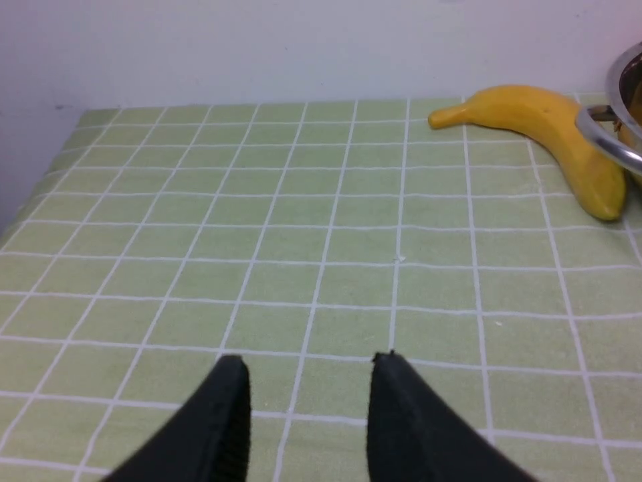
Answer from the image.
Does point x=370, y=339 sit beyond the 60 cm mark from the camera?
=> no
Looking at this photo, would you say point x=77, y=181 is nearer to the camera than point x=259, y=292?
=> no
i need the depth for point x=274, y=349
Answer in centimeters. Tell me briefly.
=> Around 33.0 cm.
For this image, determine the depth of point x=484, y=232. Answer in centimeters. Tell me briefly.
=> 39.9 cm or so.
distance from camera to point x=190, y=242 in centimeters? Answer in a sentence.
=> It's 41.9 cm away.
Between point x=259, y=292 and point x=190, y=242, what's the distance in centimeters? Answer in a sentence.
=> It comes to 7.9 cm.
For this image, determine the depth of point x=45, y=252. Answer in centimeters. Tell me briefly.
=> Looks like 42.2 cm.
Measure how far point x=484, y=232 and point x=45, y=252 are from each other. Answer in centimeters. Tell me briefly.
=> Roughly 30.3 cm.
